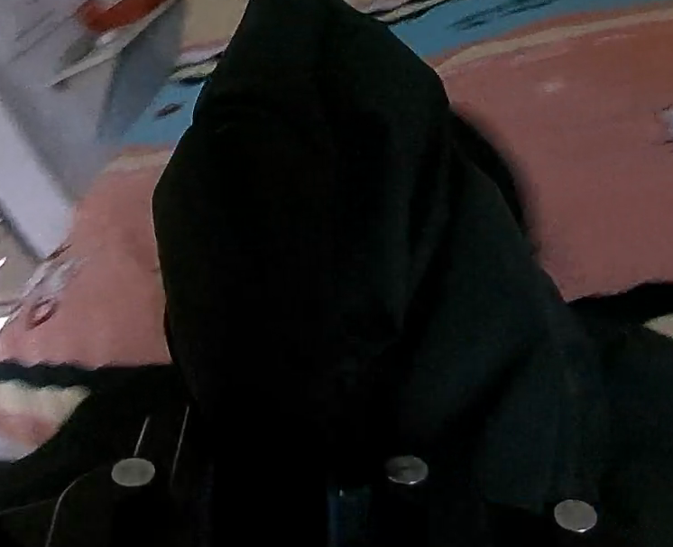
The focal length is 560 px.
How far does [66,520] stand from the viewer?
0.230 ft

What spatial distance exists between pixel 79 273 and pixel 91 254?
0.051 m

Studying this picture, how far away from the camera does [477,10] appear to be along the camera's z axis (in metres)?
0.969

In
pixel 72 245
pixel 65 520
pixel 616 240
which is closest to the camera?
pixel 65 520

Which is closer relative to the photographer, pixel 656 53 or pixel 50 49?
pixel 656 53

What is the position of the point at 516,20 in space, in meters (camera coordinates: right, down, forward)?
(0.335, -0.442, 0.891)

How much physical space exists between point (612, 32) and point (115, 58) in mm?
1150

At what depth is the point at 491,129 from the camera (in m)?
0.688

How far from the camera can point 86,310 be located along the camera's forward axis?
2.246 feet

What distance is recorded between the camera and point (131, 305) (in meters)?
0.659

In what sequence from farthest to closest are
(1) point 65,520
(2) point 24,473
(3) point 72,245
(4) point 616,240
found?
(3) point 72,245
(4) point 616,240
(2) point 24,473
(1) point 65,520

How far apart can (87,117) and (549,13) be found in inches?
47.37

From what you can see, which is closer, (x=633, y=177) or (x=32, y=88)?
(x=633, y=177)

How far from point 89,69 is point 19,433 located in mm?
1068

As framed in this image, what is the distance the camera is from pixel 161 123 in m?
1.133

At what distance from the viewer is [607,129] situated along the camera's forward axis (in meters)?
0.605

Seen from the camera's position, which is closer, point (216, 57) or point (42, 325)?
point (42, 325)

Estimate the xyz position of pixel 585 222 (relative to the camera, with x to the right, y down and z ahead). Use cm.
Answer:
(25.3, -4.6, 52.1)

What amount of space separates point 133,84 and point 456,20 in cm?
91.6

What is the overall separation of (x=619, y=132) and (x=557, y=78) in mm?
165

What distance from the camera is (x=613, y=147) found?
0.580m

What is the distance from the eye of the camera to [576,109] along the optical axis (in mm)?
654

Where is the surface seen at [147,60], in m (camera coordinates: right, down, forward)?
(-0.523, -0.592, 1.412)
